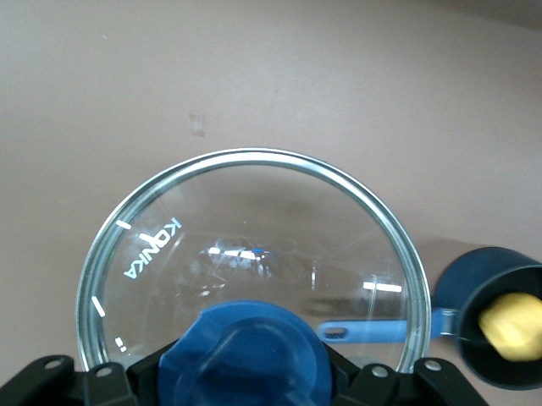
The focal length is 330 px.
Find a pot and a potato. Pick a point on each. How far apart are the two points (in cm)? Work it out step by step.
Pot: at (474, 280), depth ~ 40.5 cm
Potato: at (510, 325), depth ~ 41.8 cm
Difference in the image plane ~ 8.2 cm
Depth difference = 41.8 - 40.5 = 1.3 cm
Total distance = sqrt(difference in the image plane**2 + depth difference**2) = sqrt(8.2**2 + 1.3**2) = 8.3 cm
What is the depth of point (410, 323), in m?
0.163
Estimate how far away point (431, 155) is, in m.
0.438
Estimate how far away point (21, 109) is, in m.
0.439
